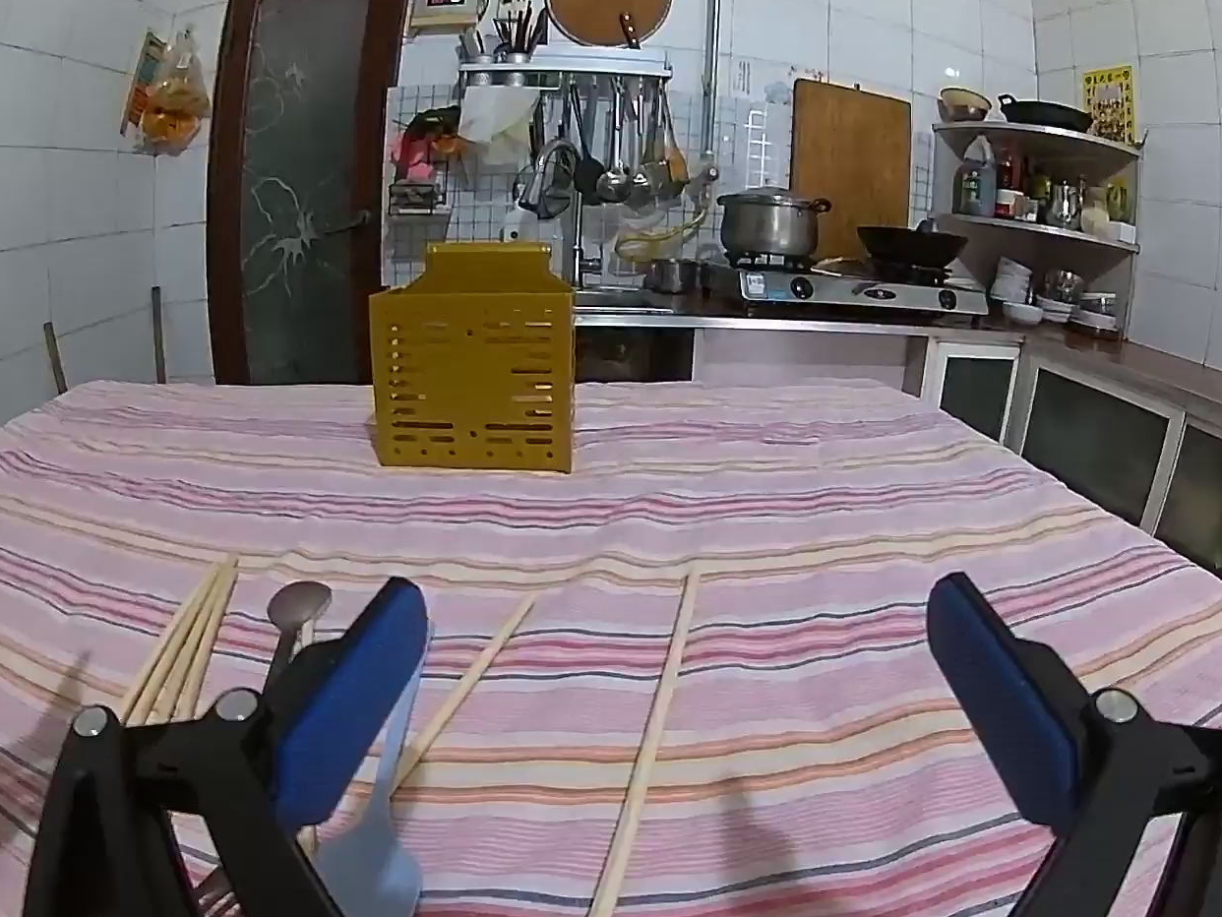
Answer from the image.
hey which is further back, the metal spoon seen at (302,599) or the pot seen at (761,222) The pot.
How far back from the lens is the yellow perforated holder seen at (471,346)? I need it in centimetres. Looks like 41.4 cm.
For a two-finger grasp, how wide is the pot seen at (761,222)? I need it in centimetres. The pot seen at (761,222): about 23.6 cm.
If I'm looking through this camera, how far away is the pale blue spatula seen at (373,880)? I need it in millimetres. It's 119 mm away.
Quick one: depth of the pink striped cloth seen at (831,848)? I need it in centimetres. Around 14.6 cm.
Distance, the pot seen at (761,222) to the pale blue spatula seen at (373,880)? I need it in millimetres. About 1423 mm apart.
